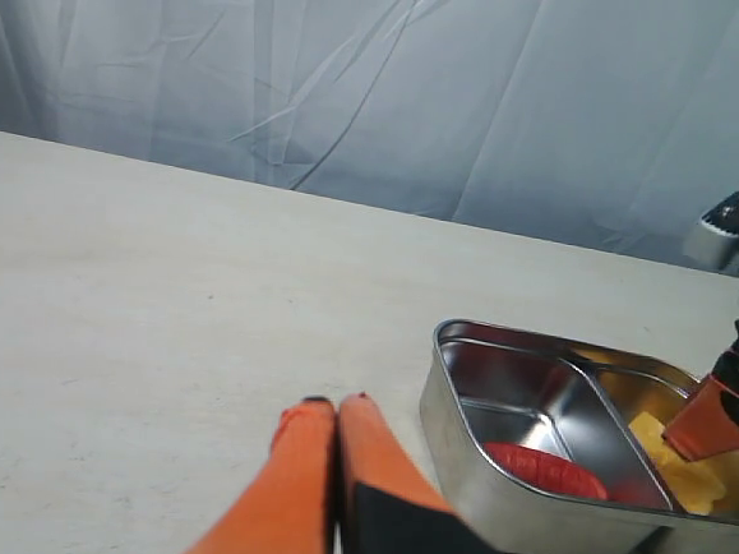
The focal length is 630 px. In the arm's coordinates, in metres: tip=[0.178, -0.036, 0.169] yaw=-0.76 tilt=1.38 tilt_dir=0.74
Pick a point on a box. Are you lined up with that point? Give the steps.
Box: pixel (484, 485)
Going straight down, the gripper lands: below the image
Gap right in the image ~ 0.134 m
Gap up in the image ~ 0.138 m
Image right, in the arm's axes = (cos(yaw), sin(yaw)) = (cos(-0.76), sin(-0.76)) = (0.725, -0.689)
Image up, in the arm's axes = (-sin(yaw), cos(yaw)) = (0.689, 0.725)
Move = gap right * image right + gap up * image up = 0.134 * (0.725, -0.689) + 0.138 * (0.689, 0.725) = (0.192, 0.008) m
Goal = tip + move = (0.178, -0.036) + (0.192, 0.008) = (0.370, -0.028) m
Length of the move = sqrt(0.192**2 + 0.008**2) = 0.192 m
Lined up (within 0.02 m)? 0.192 >= 0.02, so no
